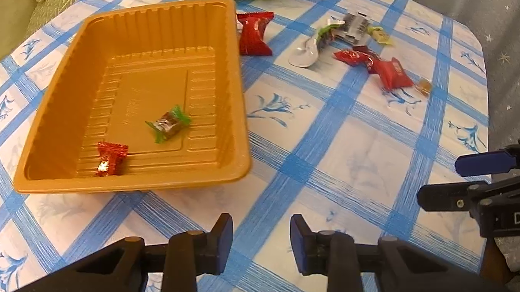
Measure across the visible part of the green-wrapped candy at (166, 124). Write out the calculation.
Real size ~ 4.0 cm
Edge pixels: (153, 132), (187, 114)
Apparent size = sqrt((187 - 153)**2 + (132 - 114)**2) = 38 px
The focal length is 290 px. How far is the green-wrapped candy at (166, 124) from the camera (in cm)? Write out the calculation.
Depth = focal length * real size / apparent size = 290 * 4.0 / 38 = 30.5 cm
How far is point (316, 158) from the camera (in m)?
0.29
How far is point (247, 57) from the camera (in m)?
0.37
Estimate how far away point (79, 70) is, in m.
0.29
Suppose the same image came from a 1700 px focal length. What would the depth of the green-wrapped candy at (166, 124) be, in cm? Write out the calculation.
Depth = focal length * real size / apparent size = 1700 * 4.0 / 38 = 178.9 cm
